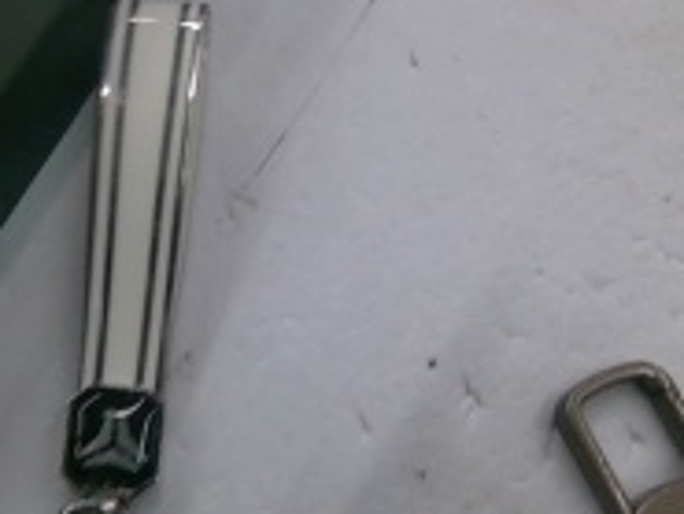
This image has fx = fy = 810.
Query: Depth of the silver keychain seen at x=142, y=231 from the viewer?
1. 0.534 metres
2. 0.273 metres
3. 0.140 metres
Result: 3
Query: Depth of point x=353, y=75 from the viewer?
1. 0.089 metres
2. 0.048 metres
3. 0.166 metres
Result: 3
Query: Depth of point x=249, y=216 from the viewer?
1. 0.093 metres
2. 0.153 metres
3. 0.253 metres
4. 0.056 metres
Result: 2
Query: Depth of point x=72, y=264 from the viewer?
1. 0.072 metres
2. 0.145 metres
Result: 2
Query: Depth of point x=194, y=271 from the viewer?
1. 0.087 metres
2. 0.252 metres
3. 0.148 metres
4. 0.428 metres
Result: 3
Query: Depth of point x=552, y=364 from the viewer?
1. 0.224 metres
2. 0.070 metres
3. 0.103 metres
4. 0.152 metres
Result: 4
